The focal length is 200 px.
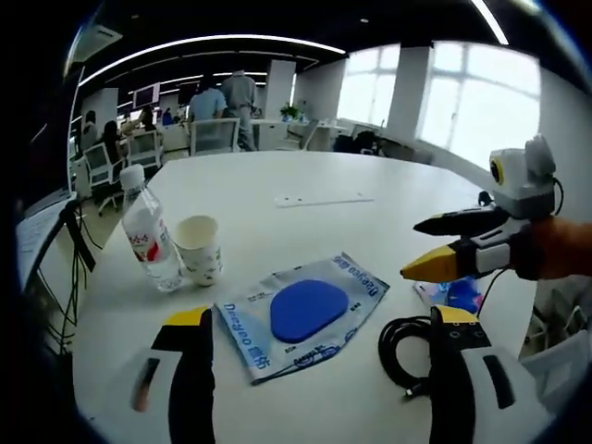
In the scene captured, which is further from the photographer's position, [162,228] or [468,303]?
[468,303]

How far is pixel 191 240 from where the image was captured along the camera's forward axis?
0.795 ft

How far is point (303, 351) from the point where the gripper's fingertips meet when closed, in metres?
0.105

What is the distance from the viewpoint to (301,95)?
521.5cm

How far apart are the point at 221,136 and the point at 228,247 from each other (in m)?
1.583

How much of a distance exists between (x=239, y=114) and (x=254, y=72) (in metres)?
4.117

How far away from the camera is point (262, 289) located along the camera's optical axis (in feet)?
0.805

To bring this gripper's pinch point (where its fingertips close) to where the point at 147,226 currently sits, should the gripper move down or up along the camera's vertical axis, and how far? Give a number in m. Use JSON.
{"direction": "up", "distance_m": 0.054}

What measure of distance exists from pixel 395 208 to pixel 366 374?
0.471m

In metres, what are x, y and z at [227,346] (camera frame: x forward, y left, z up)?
(0.180, 0.101, -0.135)

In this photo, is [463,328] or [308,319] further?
[308,319]

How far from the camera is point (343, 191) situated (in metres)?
0.598

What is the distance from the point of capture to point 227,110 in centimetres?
191.7

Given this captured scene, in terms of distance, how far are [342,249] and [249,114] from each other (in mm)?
2533

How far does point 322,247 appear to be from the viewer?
0.356 m

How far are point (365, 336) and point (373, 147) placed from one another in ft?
9.047

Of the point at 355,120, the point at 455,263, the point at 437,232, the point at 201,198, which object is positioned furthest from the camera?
the point at 355,120

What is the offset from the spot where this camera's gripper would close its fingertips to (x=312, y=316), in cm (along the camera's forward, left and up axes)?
(10.0, 0.1, -5.7)

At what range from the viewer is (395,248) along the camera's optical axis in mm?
384

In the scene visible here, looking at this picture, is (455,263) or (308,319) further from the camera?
(308,319)

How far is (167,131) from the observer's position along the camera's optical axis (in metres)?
2.964

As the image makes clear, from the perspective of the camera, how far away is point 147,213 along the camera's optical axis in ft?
0.533

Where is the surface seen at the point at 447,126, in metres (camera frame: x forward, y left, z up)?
(1.962, -1.801, 1.401)

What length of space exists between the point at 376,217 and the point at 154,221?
18.10 inches

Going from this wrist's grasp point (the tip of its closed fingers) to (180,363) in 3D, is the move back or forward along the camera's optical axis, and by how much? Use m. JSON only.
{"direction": "back", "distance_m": 0.075}

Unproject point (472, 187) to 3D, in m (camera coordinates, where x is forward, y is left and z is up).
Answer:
(1.199, -1.280, 0.339)

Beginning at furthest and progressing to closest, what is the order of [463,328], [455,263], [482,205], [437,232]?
[482,205] → [437,232] → [455,263] → [463,328]
